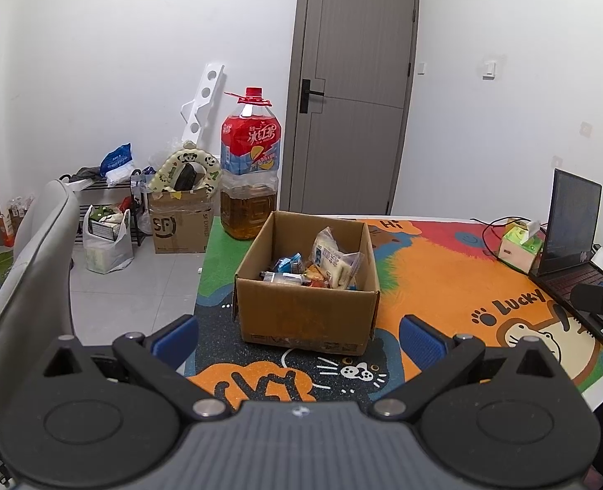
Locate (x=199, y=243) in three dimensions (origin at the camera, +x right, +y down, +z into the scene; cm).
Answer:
(-64.9, -1.1, 190.0)

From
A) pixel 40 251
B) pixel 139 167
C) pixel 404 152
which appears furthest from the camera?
pixel 404 152

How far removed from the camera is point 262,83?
180.1 centimetres

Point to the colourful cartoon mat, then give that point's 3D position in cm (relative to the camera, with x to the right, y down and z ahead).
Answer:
[448,283], at (27.7, 7.2, 53.4)

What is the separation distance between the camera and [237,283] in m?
0.322

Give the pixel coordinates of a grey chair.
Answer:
(25, 278)

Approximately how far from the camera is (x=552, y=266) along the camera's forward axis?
55.0 cm

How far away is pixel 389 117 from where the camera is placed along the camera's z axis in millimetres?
2045

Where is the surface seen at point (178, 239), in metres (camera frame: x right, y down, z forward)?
(-0.781, -0.034, 1.850)

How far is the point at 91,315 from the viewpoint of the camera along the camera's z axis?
129.8cm

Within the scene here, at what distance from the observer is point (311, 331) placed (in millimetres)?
341

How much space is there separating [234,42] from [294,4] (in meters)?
0.479

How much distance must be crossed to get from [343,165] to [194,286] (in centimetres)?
132.2

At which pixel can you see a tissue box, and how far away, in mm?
(522, 247), 575 mm

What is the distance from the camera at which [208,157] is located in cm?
163.3

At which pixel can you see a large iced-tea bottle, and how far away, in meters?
[250,167], 0.551 meters

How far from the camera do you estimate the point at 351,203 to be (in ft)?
7.608

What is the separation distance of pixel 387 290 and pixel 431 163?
1.588m

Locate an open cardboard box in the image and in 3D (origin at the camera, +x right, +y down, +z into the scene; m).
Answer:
(303, 320), at (0.002, 0.083, 0.334)

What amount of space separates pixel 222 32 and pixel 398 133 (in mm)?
1430

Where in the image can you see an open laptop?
(572, 237)

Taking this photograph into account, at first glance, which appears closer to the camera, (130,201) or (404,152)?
(130,201)

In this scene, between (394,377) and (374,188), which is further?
(374,188)
